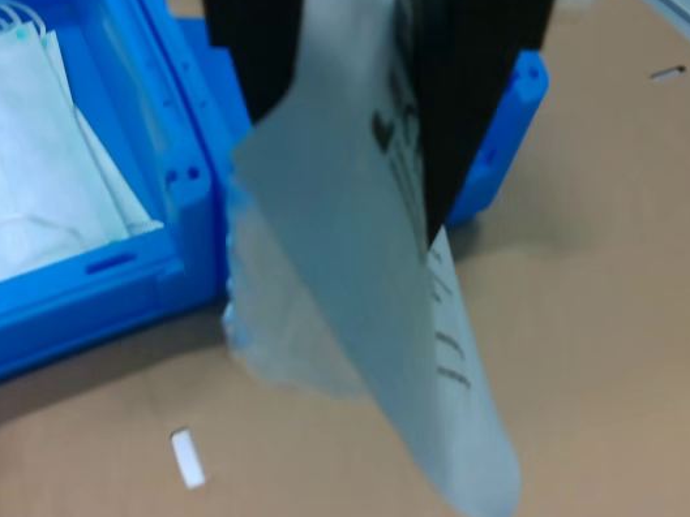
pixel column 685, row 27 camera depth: 561 millimeters.
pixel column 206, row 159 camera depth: 318 millimeters.
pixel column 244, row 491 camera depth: 342 millimeters.
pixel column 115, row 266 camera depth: 345 millimeters.
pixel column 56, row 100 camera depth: 438 millimeters.
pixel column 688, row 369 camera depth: 387 millimeters.
